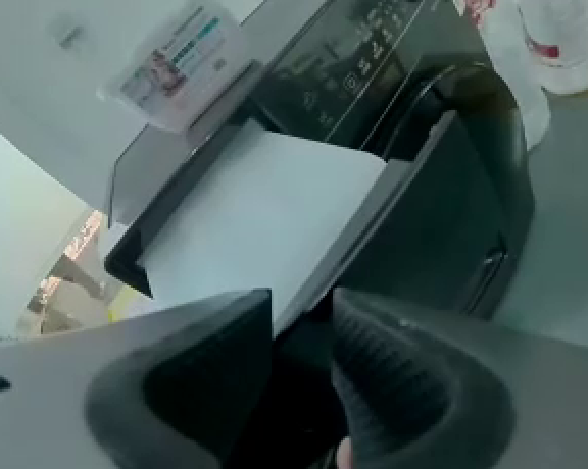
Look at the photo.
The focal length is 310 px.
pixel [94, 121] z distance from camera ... 82.6 centimeters
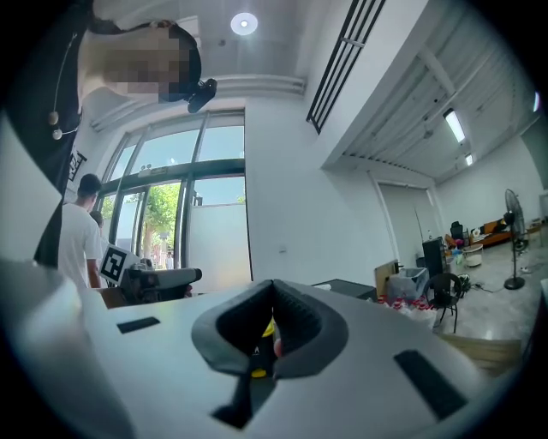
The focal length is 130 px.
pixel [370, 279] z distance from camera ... 148.7 centimeters
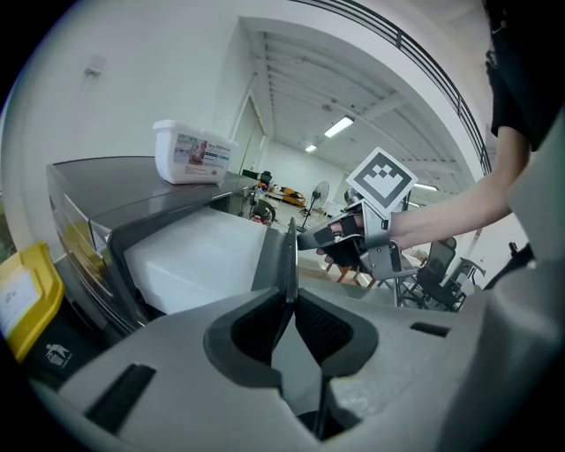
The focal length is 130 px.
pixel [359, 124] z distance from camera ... 215.5 centimeters
